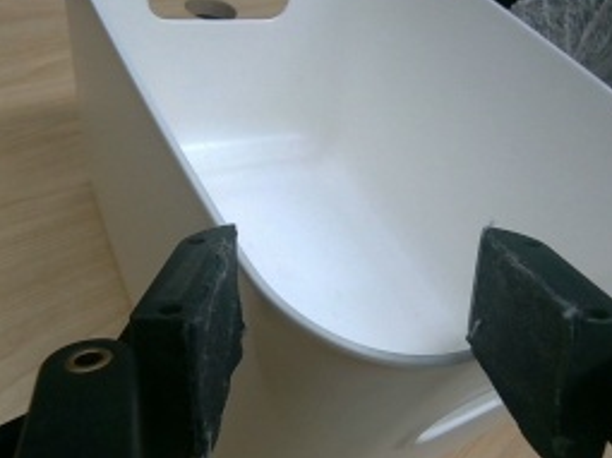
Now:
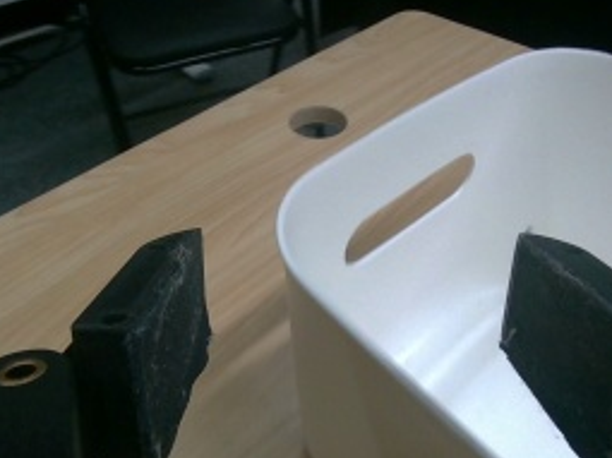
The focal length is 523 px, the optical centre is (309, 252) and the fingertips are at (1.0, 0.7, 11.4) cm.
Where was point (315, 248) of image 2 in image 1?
out of view
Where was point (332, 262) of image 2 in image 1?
[131, 4]
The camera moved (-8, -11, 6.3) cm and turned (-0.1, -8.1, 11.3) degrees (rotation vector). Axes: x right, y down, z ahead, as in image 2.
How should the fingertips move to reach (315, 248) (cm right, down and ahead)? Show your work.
Same point in image 1: out of view, so can't triangulate
Depth ≈ 18.9 cm
Right of the camera = (x − centre x) × depth ÷ focal length = (315 − 309) × 18.9 ÷ 523 = 0.2 cm
Down from the camera = (y − centre y) × depth ÷ focal length = (248 − 252) × 18.9 ÷ 523 = -0.1 cm
Offset = (right, down, depth) − fingertips = (0.2, -0.1, 18.9) − (1.0, 0.7, 11.4) = (-0.8, -0.8, 7.5) cm
Between the fingers? no
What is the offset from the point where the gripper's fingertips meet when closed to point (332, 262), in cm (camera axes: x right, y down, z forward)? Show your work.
Same point in image 1: (131, 4)
Lens distortion: small
Without the rotation = (131, 4) rotated by (0.1, 8.1, -11.3) degrees = (167, 44)
Disparity in y = 44 − 262 = -218 px
Pixels from centre = 44 − 252 = -208 px
Depth = (focal length × move down − pixels from centre × move ahead) ÷ disparity = (523 × (-11) − (-208) × 6.3) ÷ (-218) = (-5753 − (-1310.4)) ÷ (-218) = -4442.6 ÷ (-218) = 20.4 cm
Right of the camera = (x − centre x) × depth ÷ focal length = (332 − 309) × 20.4 ÷ 523 = 0.9 cm
Down from the camera = (y − centre y) × depth ÷ focal length = (262 − 252) × 20.4 ÷ 523 = 0.4 cm
Offset = (right, down, depth) − fingertips = (0.9, 0.4, 20.4) − (1.0, 0.7, 11.4) = (-0.1, -0.3, 9.0) cm
Between the fingers? no
